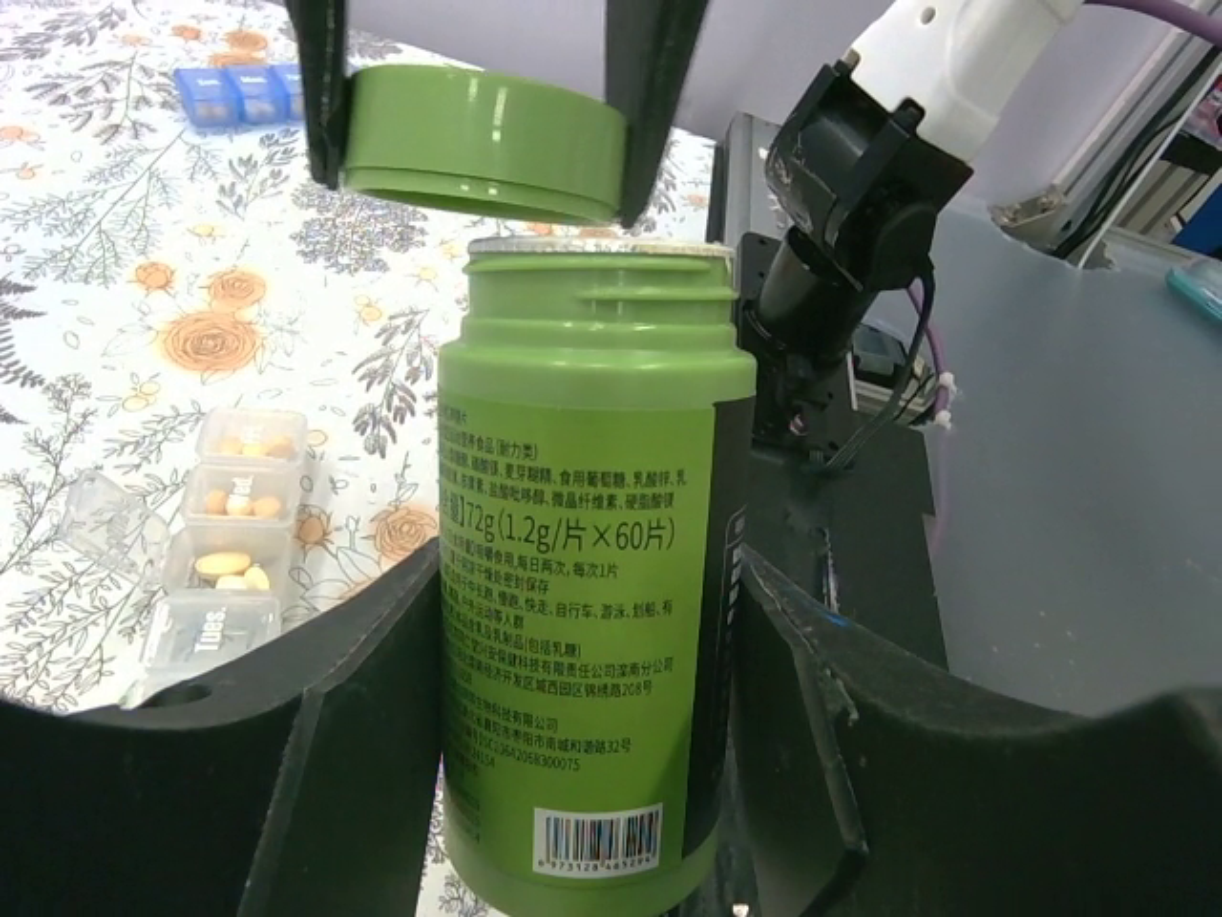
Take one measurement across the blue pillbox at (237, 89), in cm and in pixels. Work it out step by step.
Physical size: about 4.0 cm
Edge pixels: (236, 65), (239, 128)
Size in pixels = sqrt((239 - 236)^2 + (128 - 65)^2) = 63 px
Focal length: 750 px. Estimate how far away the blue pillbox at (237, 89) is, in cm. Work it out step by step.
Depth = focal length * physical size / size in pixels = 750 * 4.0 / 63 = 47.6 cm
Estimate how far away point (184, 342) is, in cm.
34.9
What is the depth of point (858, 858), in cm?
6.9
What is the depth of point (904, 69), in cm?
32.4
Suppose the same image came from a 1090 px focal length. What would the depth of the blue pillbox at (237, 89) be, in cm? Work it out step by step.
Depth = focal length * physical size / size in pixels = 1090 * 4.0 / 63 = 69.2 cm
